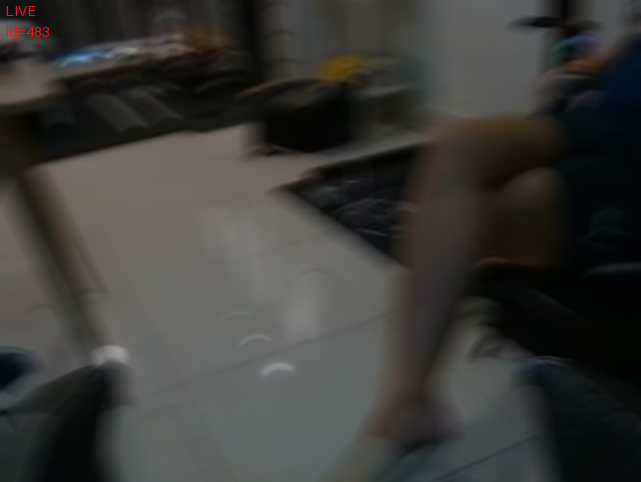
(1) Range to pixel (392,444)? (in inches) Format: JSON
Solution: {"answer_in": 45.9}
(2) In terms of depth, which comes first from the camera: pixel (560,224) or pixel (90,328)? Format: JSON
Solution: {"answer": "pixel (560,224)"}
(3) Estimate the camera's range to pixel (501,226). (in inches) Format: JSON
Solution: {"answer_in": 42.4}
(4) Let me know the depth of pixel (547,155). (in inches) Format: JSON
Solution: {"answer_in": 41.6}
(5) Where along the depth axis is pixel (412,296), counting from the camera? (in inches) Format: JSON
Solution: {"answer_in": 42.8}
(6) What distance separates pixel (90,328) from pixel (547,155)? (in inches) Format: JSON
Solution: {"answer_in": 41.6}
